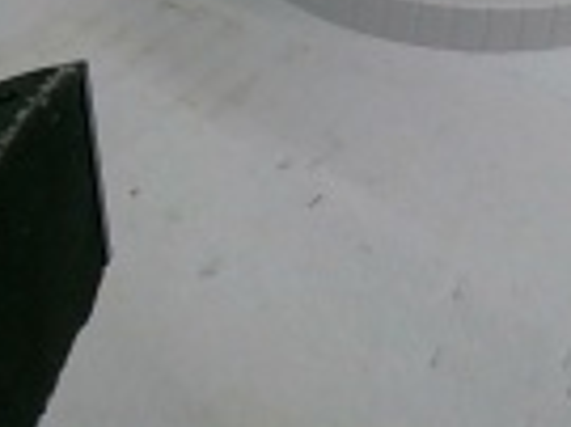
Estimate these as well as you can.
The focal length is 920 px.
Q1. Depth of point x=429, y=154 from the viewer? (Unit: inches) Return JSON.
A1. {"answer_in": 9.4}

Q2. So how far away from us is point x=95, y=340 in this picture? (Unit: inches) Return JSON.
A2. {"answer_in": 7.8}

Q3. Checking: how far is point x=357, y=124 from my camera right now? (Unit: inches) Return JSON.
A3. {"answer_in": 9.7}

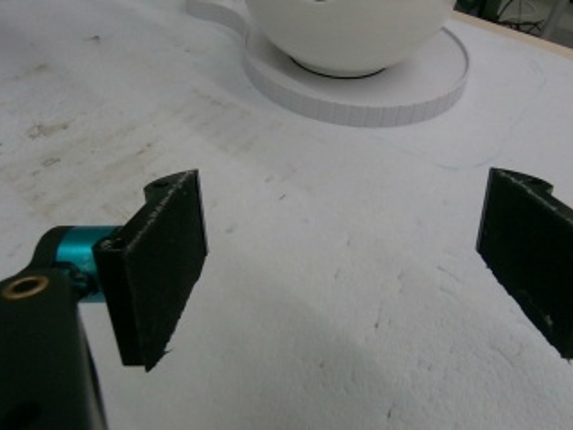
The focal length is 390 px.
Q4. Depth of point x=543, y=171 from the viewer? (Unit: inches) Return JSON.
A4. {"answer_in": 8.5}

Q5. So how far away from us is point x=312, y=244 in this picture? (Unit: inches) Return JSON.
A5. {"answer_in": 7.1}

Q6. Checking: how far is point x=487, y=206 from my camera right now? (Unit: inches) Return JSON.
A6. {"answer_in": 4.3}

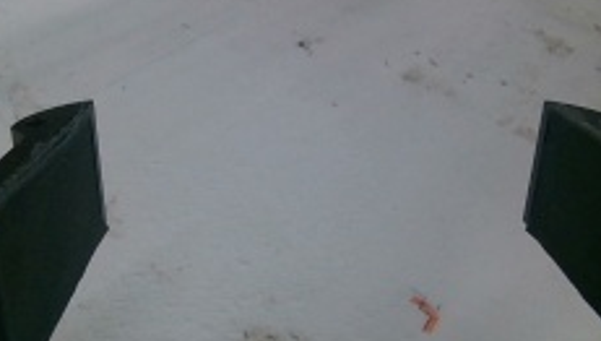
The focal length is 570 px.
Q7. Depth of point x=357, y=219 from the viewer? (Unit: inches) Return JSON.
A7. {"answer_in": 7.4}

Q8. So how far away from us is point x=120, y=74 in this picture? (Unit: inches) Return JSON.
A8. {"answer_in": 9.4}

Q9. Checking: how far is point x=136, y=149 from my camera right now? (Unit: inches) Return JSON.
A9. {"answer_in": 8.2}

